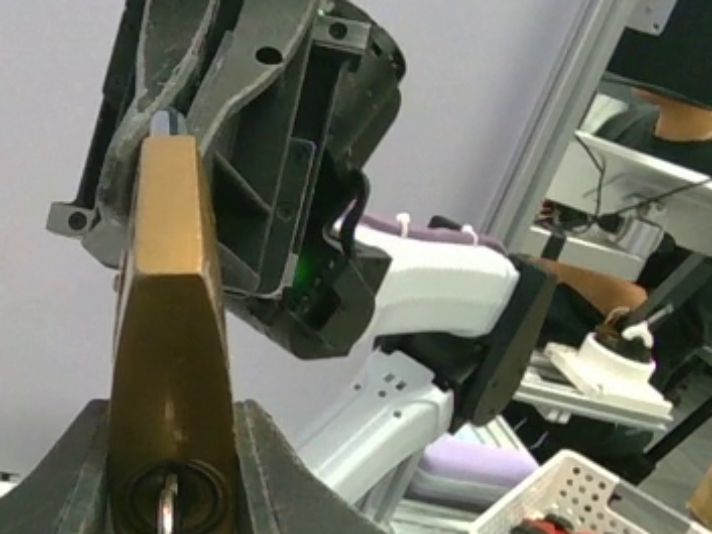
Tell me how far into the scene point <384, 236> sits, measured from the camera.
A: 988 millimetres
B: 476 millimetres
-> B
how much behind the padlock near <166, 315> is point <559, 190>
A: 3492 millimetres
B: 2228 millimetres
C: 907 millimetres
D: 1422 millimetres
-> C
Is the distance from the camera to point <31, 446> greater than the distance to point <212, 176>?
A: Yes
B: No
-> A
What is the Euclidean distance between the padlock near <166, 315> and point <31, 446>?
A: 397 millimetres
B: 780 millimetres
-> B
